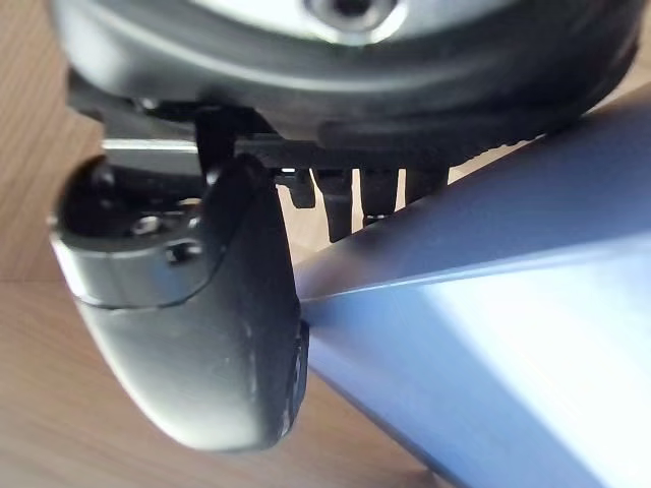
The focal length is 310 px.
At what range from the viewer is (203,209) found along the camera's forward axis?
0.046 metres

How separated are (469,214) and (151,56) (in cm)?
6.1

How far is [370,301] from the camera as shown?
0.070 metres

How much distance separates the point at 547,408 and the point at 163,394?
0.081m

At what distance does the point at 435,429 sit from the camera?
0.316 feet

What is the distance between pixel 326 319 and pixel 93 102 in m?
0.074

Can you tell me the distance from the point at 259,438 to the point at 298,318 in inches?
1.18

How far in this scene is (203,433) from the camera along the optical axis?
72 millimetres

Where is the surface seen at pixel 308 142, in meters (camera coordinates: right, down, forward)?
(-0.005, -0.025, 0.072)

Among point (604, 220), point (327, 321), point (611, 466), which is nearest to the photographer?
point (604, 220)

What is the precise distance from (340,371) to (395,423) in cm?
3.0

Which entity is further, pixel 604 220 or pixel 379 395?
pixel 379 395

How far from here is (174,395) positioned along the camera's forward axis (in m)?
0.064

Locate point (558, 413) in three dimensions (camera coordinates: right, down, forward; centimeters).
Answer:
(4.7, 3.4, 6.3)

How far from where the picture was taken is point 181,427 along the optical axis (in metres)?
0.071

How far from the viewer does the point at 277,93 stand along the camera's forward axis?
0.048 metres

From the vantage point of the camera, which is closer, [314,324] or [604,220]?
[604,220]

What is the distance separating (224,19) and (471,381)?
81 millimetres

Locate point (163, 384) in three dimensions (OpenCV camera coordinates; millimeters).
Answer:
(-34, 28, 63)

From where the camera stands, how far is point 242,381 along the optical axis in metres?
0.062

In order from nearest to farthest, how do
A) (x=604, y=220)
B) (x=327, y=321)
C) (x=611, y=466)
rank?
1. (x=604, y=220)
2. (x=611, y=466)
3. (x=327, y=321)

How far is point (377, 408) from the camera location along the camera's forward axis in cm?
12.0

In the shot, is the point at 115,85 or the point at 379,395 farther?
the point at 379,395
